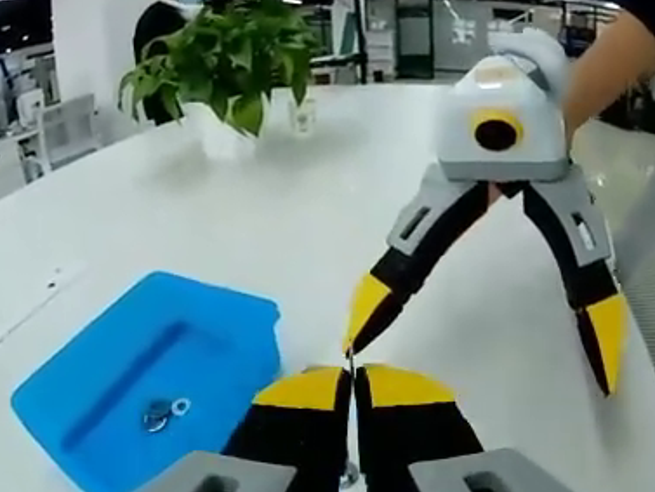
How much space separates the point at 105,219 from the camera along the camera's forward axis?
499 millimetres

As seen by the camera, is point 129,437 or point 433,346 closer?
point 129,437

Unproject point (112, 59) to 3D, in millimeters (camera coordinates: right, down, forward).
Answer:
(-1861, -1490, 2415)

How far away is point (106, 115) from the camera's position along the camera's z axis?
2621 millimetres

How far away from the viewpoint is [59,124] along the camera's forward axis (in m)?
1.904

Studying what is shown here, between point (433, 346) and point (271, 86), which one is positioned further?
point (271, 86)

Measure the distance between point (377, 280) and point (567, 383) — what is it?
158 mm

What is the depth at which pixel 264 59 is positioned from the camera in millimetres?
568

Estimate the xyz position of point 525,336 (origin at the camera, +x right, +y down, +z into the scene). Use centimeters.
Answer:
(15.3, 7.5, 25.3)

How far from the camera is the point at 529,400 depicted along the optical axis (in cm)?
20.2

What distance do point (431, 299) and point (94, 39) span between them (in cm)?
340.4

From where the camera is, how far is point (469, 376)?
0.231 m

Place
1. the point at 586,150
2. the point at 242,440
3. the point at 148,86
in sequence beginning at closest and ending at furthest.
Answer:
the point at 242,440
the point at 148,86
the point at 586,150

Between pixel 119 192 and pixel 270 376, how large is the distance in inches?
21.01

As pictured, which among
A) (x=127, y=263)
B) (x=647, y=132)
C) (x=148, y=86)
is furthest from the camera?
(x=647, y=132)

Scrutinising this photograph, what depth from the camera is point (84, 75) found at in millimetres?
2519

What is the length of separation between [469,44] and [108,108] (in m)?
5.002

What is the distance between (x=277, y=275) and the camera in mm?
357

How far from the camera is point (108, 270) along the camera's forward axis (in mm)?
376

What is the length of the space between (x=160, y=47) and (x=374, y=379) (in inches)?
31.30

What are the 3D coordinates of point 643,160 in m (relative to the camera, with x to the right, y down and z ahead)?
(3.720, -0.872, 3.041)

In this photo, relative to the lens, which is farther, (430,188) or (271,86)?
(271,86)

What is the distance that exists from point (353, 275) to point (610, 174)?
3.746m
